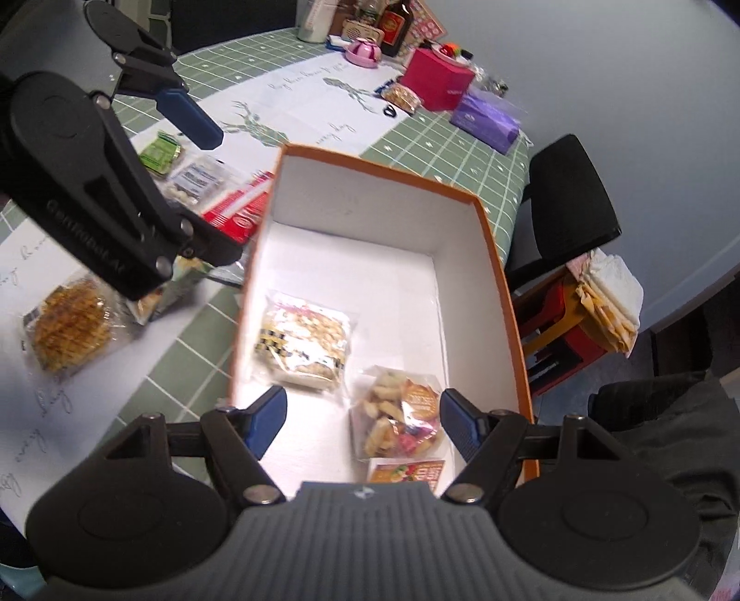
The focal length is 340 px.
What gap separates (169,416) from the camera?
0.249m

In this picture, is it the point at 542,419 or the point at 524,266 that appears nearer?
the point at 524,266

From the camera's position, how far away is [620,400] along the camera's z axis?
0.613m

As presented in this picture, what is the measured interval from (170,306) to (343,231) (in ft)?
0.685

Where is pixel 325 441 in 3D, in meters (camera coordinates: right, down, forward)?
(-0.038, 0.111, 0.286)

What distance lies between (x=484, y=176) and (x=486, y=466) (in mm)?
642

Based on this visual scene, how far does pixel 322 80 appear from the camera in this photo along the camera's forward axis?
603 millimetres

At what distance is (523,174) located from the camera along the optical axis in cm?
67.9

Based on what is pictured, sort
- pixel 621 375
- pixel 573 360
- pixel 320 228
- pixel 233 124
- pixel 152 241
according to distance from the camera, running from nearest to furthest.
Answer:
pixel 152 241, pixel 320 228, pixel 233 124, pixel 573 360, pixel 621 375

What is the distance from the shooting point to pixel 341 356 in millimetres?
304

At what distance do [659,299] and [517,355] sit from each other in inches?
48.80

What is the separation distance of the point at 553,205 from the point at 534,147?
0.356m

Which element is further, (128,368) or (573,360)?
(573,360)

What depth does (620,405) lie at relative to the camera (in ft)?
1.996

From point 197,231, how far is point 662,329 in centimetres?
314.0

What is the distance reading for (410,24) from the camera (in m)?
0.734

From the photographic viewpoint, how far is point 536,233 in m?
0.653

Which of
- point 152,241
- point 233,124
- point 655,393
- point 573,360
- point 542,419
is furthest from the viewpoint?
point 542,419

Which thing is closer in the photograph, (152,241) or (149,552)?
(149,552)

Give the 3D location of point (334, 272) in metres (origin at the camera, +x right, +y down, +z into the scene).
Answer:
(-0.038, -0.044, 0.374)

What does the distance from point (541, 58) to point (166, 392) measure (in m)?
1.085

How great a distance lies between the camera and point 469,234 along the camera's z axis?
1.153ft

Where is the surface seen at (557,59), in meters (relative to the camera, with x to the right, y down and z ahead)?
(0.512, -0.693, 0.646)
